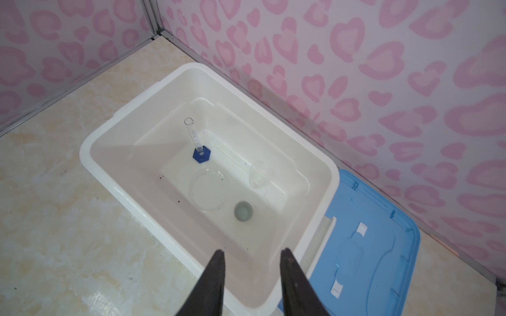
**Question:** With y measured upward from the image's bottom edge, which of the blue lid @ 369,260 or the tiny white cup @ 244,211 comes first when sorting by y ascending? Answer in JSON.
**Answer:** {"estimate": "the blue lid"}

**Question:** Two claims: the blue lid @ 369,260 is to the left of the tiny white cup @ 244,211, or the blue lid @ 369,260 is to the right of the tiny white cup @ 244,211, from the camera's view. Which direction appears in the true claim: left or right? Answer in JSON.
**Answer:** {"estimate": "right"}

**Question:** If someone pokes the left side of the blue lid @ 369,260 from the camera's perspective, does it slide farther or closer with respect to the tiny white cup @ 244,211? Answer in JSON.
**Answer:** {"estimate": "farther"}

